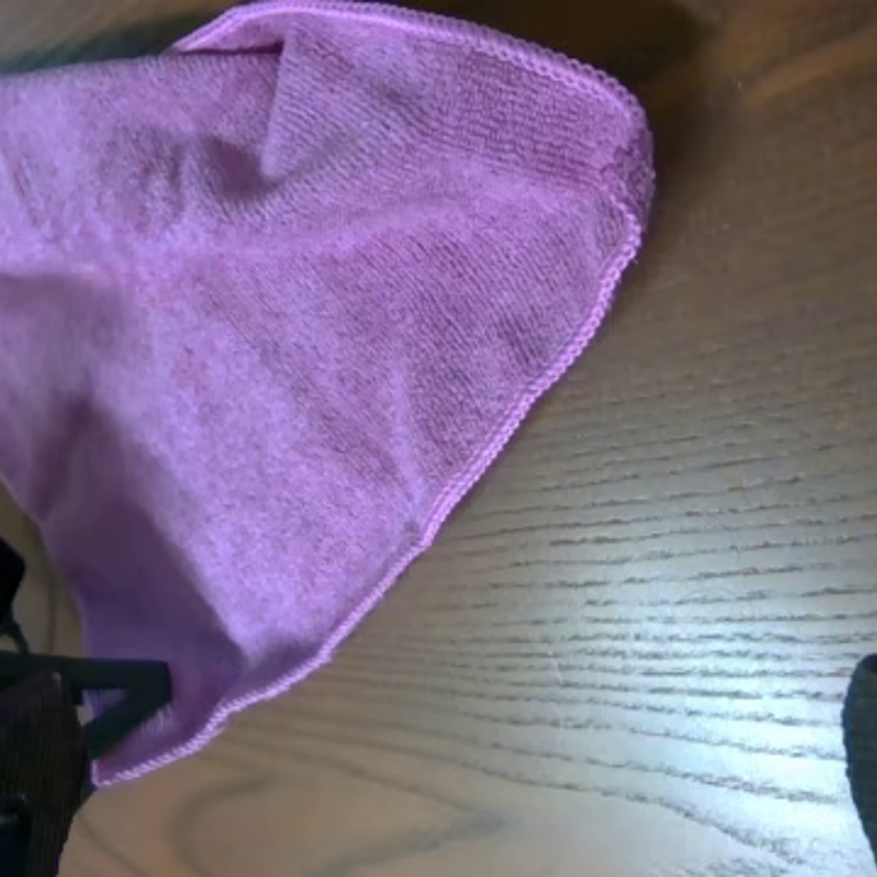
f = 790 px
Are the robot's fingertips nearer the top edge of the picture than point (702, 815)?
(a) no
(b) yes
b
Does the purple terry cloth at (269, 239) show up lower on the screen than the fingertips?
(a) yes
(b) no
b
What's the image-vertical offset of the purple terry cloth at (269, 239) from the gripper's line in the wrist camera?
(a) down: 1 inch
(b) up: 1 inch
b
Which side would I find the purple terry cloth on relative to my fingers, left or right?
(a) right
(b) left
b
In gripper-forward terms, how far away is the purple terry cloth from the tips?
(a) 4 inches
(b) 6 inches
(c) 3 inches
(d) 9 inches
b
